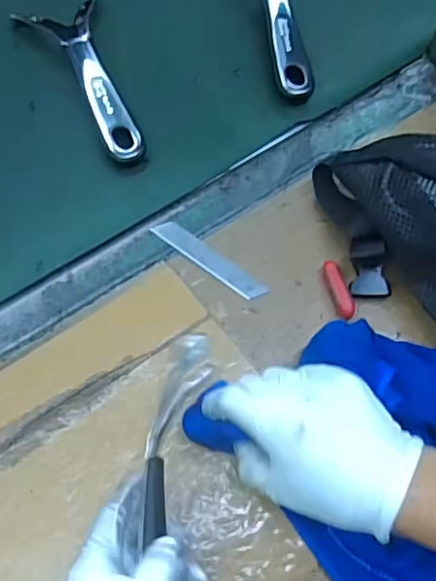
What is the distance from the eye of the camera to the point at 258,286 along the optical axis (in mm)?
466

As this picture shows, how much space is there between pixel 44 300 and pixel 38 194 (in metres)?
0.097

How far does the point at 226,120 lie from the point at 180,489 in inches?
12.85

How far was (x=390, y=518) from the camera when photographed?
32.9 cm

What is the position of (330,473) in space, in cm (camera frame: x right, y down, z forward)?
(6.5, 10.6, 33.6)

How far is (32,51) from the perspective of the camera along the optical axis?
0.555 meters

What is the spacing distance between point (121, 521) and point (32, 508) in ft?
0.273

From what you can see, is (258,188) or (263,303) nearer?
(263,303)

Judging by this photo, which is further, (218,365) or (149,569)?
(218,365)

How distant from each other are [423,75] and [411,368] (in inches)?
11.88

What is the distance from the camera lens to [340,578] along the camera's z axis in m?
0.374

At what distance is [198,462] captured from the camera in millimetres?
403

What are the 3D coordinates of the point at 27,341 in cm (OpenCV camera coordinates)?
(-14.4, 3.9, 43.2)

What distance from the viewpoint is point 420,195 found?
44.2 centimetres

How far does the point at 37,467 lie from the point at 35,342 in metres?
0.094

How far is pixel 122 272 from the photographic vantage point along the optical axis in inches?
18.17

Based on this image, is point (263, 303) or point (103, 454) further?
point (263, 303)

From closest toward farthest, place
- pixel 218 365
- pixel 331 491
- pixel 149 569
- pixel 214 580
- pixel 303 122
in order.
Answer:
1. pixel 149 569
2. pixel 331 491
3. pixel 214 580
4. pixel 218 365
5. pixel 303 122

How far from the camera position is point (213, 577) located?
1.218 feet

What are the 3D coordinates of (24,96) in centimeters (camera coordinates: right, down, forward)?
(-17.5, -17.4, 53.1)

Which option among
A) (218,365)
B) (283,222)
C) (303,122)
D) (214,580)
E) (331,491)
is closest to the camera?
(331,491)

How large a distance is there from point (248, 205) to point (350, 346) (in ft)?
0.539

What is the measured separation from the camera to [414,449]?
1.137 ft
